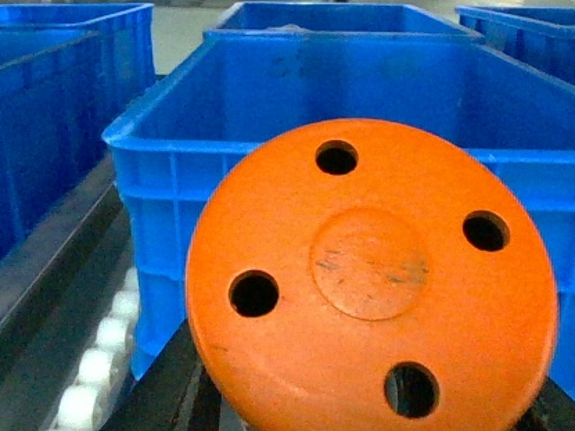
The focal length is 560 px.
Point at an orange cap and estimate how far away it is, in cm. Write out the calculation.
Position in the image: (370, 295)
Edges: (203, 213), (542, 383)
Size in the image = sqrt((542 - 203)**2 + (383 - 213)**2) = 379 px
Real size ~ 4.6 cm
Distance = focal length * real size / size in the image = 560 * 4.6 / 379 = 6.8 cm
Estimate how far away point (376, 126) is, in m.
0.074
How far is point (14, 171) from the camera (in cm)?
47.5
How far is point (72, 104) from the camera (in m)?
0.614
